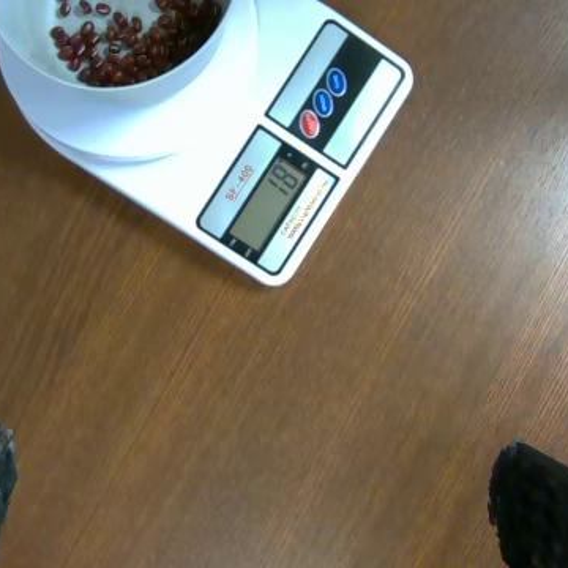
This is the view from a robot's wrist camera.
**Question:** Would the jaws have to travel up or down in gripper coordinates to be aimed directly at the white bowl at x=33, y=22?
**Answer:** Up.

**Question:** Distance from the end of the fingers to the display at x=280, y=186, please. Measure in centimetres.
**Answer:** Approximately 21.6 cm.

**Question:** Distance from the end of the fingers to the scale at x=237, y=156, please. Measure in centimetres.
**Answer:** Approximately 22.1 cm.

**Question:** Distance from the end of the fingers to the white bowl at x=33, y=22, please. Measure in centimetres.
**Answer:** Approximately 26.6 cm.

